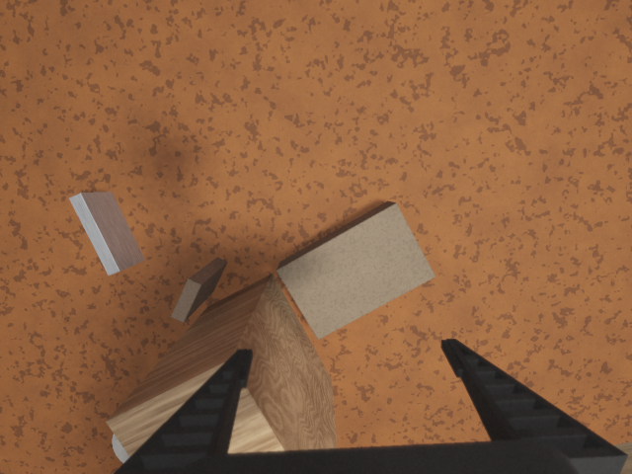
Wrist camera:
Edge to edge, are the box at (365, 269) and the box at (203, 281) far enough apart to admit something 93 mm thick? no
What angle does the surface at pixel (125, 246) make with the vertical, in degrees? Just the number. 0
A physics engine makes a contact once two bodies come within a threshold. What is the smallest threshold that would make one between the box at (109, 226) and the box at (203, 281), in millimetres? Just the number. 73
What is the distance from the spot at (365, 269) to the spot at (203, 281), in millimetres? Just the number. 160
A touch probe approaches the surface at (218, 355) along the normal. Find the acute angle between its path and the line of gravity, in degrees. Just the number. 90
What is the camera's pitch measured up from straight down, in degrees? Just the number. 9
